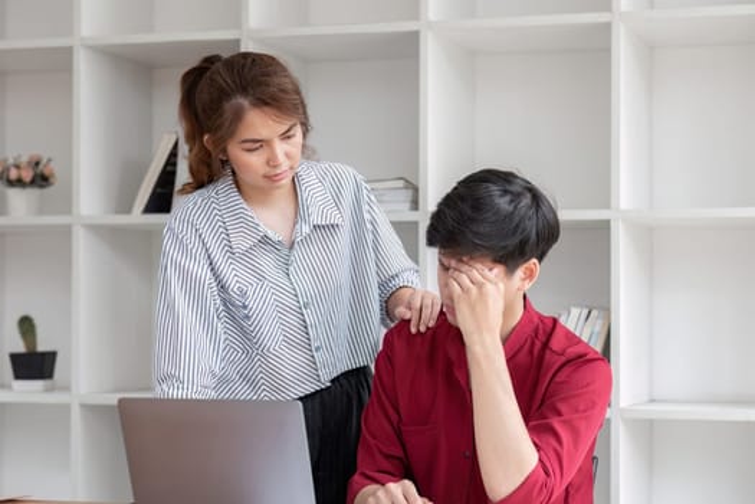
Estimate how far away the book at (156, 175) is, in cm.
344.1
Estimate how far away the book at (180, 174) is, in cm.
341.6
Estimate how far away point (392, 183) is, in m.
3.201
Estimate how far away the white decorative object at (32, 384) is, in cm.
352.0
